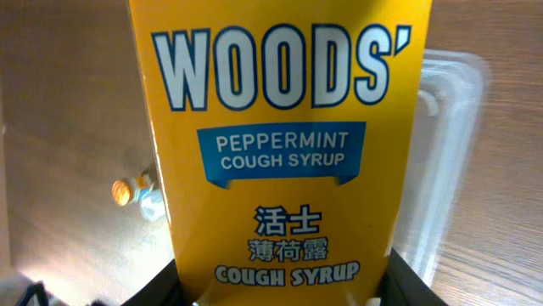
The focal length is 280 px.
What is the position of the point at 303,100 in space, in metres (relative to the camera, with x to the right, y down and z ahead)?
(0.007, -0.010, 0.055)

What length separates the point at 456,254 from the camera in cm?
29.0

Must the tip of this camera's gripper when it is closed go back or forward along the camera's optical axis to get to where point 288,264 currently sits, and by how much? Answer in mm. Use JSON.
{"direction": "back", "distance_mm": 30}

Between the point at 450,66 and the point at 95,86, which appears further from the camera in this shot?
the point at 95,86

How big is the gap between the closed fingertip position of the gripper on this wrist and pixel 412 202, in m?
0.26

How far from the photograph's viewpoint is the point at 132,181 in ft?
1.44

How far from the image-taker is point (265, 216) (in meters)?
0.06

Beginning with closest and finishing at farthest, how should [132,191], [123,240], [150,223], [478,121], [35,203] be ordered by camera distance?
1. [478,121]
2. [132,191]
3. [150,223]
4. [123,240]
5. [35,203]

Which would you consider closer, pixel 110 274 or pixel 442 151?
pixel 442 151

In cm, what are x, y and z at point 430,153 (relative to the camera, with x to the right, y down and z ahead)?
(17.1, 0.1, 29.0)

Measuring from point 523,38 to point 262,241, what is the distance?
1.055 ft

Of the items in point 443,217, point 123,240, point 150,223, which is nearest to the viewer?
point 443,217

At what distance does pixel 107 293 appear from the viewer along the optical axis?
0.57 m

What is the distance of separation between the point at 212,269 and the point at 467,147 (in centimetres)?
30.0

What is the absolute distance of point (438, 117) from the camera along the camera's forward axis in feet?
0.93

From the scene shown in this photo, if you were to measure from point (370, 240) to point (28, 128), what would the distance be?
2.660 feet

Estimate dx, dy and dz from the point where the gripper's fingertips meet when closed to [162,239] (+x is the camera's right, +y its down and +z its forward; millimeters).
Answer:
(-186, 117, 383)

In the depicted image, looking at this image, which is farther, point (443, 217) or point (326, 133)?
point (443, 217)

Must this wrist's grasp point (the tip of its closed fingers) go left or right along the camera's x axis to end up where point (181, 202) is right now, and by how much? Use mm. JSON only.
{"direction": "left", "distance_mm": 20}

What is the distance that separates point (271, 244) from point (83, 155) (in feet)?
2.01

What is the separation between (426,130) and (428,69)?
0.06 metres

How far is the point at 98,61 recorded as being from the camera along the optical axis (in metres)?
0.50

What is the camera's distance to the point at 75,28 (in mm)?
518

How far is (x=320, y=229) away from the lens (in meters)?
0.06

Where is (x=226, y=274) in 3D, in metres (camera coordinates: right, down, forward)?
(-0.011, 0.030, 0.067)

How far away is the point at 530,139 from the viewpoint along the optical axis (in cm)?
25.4

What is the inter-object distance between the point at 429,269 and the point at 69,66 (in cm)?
69.0
